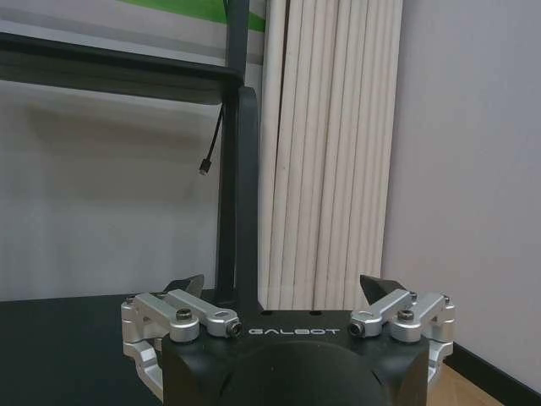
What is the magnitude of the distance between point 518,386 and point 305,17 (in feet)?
2.891

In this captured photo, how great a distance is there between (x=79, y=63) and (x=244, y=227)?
375mm

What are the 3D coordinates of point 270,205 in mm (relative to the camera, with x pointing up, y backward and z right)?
(0, -807, 11)

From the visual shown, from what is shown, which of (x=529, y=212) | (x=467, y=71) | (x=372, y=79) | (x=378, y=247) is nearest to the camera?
(x=529, y=212)

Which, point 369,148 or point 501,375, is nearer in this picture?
point 501,375

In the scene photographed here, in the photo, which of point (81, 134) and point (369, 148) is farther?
point (369, 148)

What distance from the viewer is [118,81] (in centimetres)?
60.5

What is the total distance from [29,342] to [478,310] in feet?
2.932

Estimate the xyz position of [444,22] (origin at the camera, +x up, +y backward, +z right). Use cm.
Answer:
(43.5, -77.5, 42.2)

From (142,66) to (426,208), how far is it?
2.314ft

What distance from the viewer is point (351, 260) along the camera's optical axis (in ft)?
2.960

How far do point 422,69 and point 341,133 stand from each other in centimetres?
26.2

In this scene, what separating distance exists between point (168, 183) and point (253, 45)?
426mm

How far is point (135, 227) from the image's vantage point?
2.751 feet

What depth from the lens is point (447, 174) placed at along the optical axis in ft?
2.524

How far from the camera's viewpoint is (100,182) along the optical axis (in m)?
0.793

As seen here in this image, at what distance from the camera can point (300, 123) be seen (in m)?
0.795

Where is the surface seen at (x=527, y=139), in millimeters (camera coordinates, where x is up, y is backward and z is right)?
(126, -616, 492)

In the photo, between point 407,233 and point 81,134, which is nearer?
point 81,134

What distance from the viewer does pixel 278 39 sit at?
761mm

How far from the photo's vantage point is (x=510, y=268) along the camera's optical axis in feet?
2.109

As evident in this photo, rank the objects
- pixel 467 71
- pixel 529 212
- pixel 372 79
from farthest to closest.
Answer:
1. pixel 372 79
2. pixel 467 71
3. pixel 529 212

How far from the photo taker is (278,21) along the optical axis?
2.481 feet
